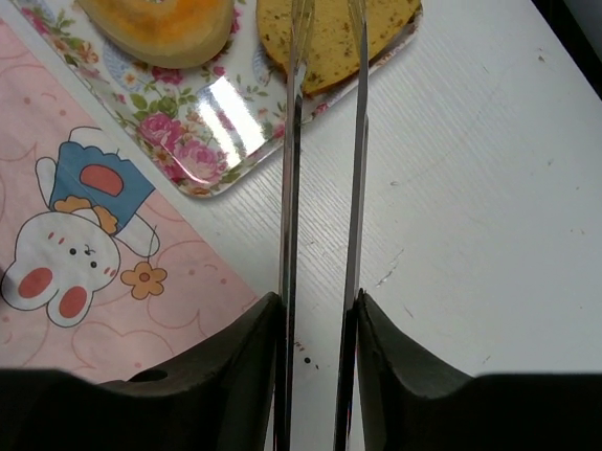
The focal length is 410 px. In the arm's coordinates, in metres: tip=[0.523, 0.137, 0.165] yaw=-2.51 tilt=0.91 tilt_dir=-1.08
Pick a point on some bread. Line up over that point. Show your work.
Bread: at (173, 34)
Going straight down, the gripper lands at: (288, 281)
Offset right in the picture ≈ -0.073 m
Offset up in the picture ≈ 0.146 m
Picture right, in the arm's axes = (cos(yaw), sin(yaw)) = (cos(-2.51), sin(-2.51)) = (-0.807, -0.590)
Picture up, in the arm's axes = (-sin(yaw), cos(yaw)) = (0.590, -0.807)
Move = offset right * picture right + offset up * picture up = -0.073 * (-0.807, -0.590) + 0.146 * (0.590, -0.807) = (0.145, -0.075) m
Goal = tip + move = (0.523, 0.137) + (0.145, -0.075) = (0.668, 0.062) m
Length of the move = sqrt(0.145^2 + (-0.075)^2) = 0.163 m
Lined up already (within 0.02 m)? 0.163 >= 0.02, so no
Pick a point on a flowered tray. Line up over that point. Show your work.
Flowered tray: at (207, 120)
Going straight down, the gripper lands at: (288, 281)
Offset right in the picture ≈ -0.057 m
Offset up in the picture ≈ 0.110 m
Picture right, in the arm's axes = (cos(yaw), sin(yaw)) = (cos(-2.51), sin(-2.51)) = (-0.807, -0.590)
Picture up, in the arm's axes = (-sin(yaw), cos(yaw)) = (0.590, -0.807)
Move = offset right * picture right + offset up * picture up = -0.057 * (-0.807, -0.590) + 0.110 * (0.590, -0.807) = (0.111, -0.055) m
Goal = tip + move = (0.523, 0.137) + (0.111, -0.055) = (0.634, 0.082) m
Length of the move = sqrt(0.111^2 + (-0.055)^2) = 0.124 m
Lined up already (within 0.02 m)? 0.124 >= 0.02, so no
